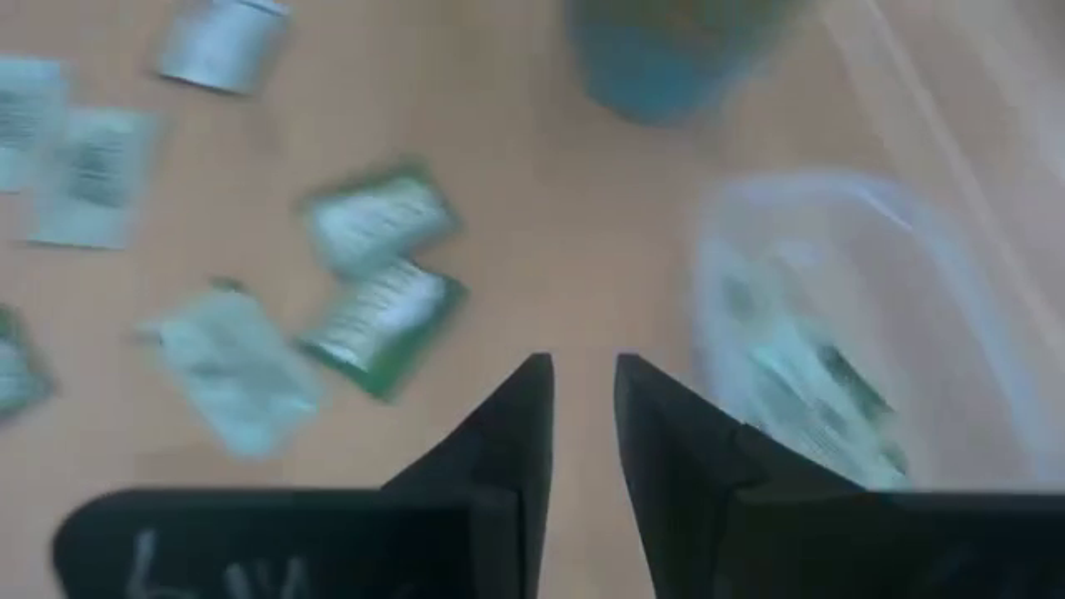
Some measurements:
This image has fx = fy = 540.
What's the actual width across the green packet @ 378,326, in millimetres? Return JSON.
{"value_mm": 38}

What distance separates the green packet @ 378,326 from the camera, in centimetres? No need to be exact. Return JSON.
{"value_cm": 20}

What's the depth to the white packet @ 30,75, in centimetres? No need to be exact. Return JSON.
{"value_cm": 22}

